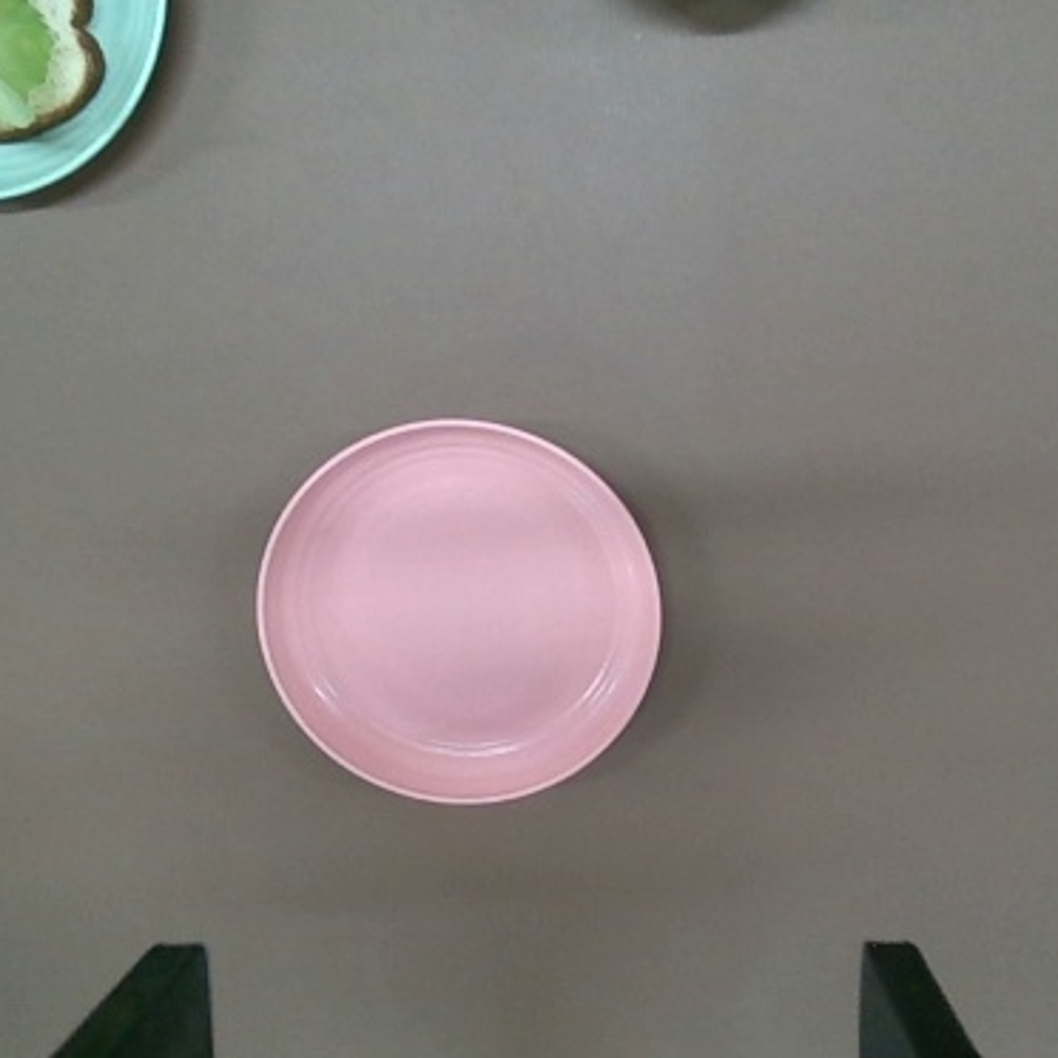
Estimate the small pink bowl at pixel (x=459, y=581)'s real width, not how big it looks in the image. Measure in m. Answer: 0.19 m
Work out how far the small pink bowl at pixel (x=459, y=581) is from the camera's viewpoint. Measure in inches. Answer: 22 in
